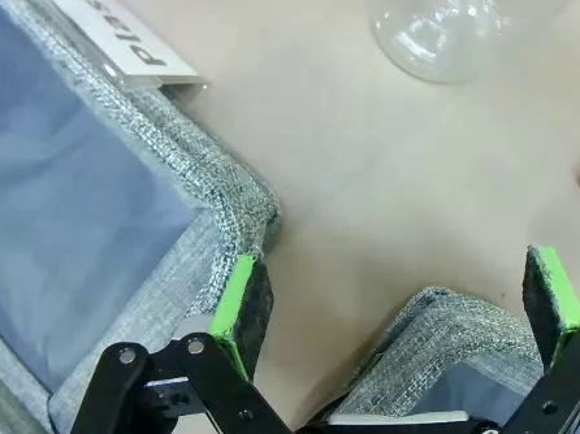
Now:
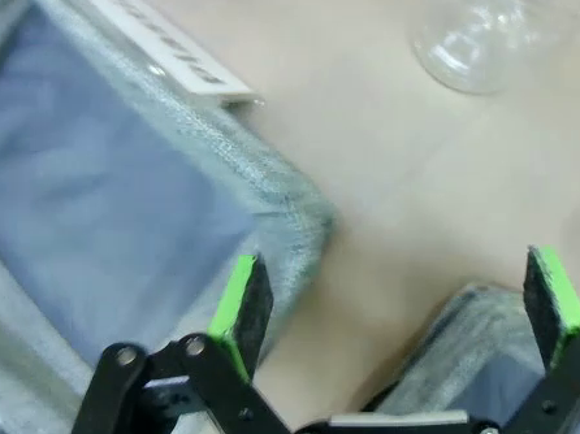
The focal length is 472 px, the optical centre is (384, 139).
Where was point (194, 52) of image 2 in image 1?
[138, 32]
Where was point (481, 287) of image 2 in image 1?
[440, 293]
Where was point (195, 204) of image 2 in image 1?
[134, 195]
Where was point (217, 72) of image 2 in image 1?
[161, 52]
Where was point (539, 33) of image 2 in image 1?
[509, 20]
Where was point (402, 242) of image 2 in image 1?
[356, 241]
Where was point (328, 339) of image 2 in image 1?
[275, 345]
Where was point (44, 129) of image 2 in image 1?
out of view
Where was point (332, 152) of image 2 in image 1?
[281, 142]
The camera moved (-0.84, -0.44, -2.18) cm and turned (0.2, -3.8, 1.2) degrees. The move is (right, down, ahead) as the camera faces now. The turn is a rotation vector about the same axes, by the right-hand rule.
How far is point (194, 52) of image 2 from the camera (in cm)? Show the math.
In image 1: (138, 32)
Lens distortion: too large to triangulate
Depth ≈ 26.2 cm
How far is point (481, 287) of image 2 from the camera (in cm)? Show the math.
In image 1: (440, 293)
Lens distortion: too large to triangulate
Depth ≈ 27.3 cm
